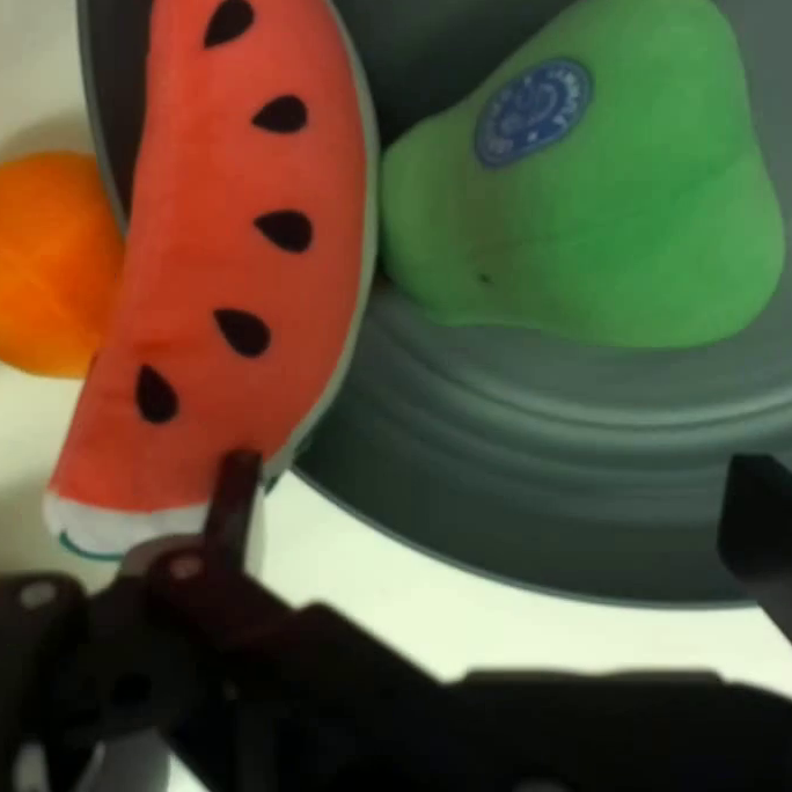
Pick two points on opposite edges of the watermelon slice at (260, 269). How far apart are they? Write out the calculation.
Physical span ≈ 4.9 cm
Edges: (125, 242), (367, 292)
Span in pixels = sqrt((367 - 125)^2 + (292 - 242)^2) = 247 px
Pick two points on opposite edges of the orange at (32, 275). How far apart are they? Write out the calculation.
Physical span ≈ 5.2 cm
Edges: (32, 153), (32, 373)
Span in pixels = 373 - 153 = 220 px
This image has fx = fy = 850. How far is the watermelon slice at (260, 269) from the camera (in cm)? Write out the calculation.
Depth = focal length * physical span / span in pixels = 850 * 4.9 / 247 = 16.9 cm
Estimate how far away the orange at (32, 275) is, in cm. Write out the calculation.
Depth = focal length * physical span / span in pixels = 850 * 5.2 / 220 = 20.1 cm
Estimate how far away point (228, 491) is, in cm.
13.8
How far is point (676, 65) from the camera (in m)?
0.139
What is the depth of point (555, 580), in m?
0.212
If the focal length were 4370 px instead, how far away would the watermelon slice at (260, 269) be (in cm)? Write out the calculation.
Depth = focal length * physical span / span in pixels = 4370 * 4.9 / 247 = 86.7 cm
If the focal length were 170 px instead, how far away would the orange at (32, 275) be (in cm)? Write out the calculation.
Depth = focal length * physical span / span in pixels = 170 * 5.2 / 220 = 4.0 cm
